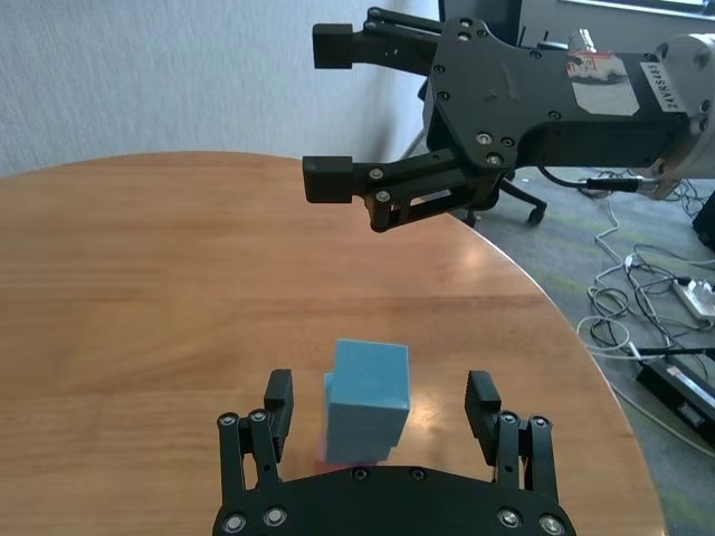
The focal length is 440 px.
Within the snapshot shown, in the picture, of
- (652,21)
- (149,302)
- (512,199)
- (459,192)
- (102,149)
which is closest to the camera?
(459,192)

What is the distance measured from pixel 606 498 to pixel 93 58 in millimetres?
616

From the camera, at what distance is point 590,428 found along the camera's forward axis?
260mm

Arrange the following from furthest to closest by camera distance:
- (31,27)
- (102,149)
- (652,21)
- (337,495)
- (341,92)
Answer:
(652,21), (341,92), (102,149), (31,27), (337,495)

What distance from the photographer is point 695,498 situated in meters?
1.006

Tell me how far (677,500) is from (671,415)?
0.814 ft

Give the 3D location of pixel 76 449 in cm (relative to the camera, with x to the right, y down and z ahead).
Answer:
(-14.5, 9.3, 22.9)

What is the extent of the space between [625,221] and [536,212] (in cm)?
43.3

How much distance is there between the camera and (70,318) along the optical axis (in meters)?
0.294

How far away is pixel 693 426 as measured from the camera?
113.4 centimetres

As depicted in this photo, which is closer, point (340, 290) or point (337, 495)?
point (337, 495)

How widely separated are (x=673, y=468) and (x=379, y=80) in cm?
135.4

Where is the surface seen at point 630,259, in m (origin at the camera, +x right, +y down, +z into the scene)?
(1.076, -0.050, 1.681)

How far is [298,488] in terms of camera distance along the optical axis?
11.0cm

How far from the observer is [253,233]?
0.379 m

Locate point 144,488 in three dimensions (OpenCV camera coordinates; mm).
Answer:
(-103, 108, 216)

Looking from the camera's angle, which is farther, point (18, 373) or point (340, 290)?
point (340, 290)

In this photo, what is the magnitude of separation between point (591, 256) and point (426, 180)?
1.781 meters

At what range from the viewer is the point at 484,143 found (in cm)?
15.7

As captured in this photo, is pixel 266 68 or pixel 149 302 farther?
pixel 266 68

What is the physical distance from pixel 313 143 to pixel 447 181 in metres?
1.020

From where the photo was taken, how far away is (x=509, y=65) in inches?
6.94

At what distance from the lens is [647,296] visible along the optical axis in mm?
1537
